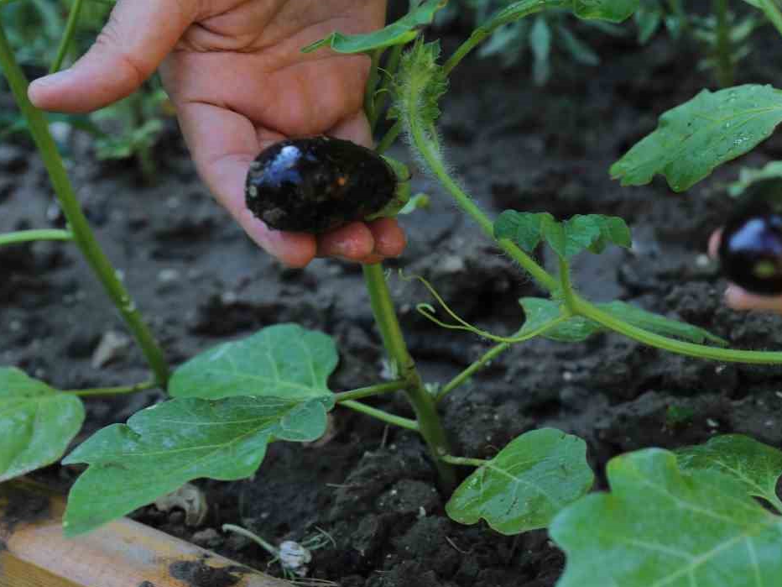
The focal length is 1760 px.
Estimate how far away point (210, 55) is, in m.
0.912
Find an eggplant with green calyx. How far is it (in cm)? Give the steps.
Pixel: (323, 185)
Edge pixels: (245, 186), (408, 184)
Size in pixels = √((408 - 245)² + (186 - 184)²) = 163 px
Actual size ≈ 7.7 cm
Depth = focal length × actual size / size in pixels = 1760 × 7.7 / 163 = 83.1 cm
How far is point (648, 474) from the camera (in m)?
0.708
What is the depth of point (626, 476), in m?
0.703
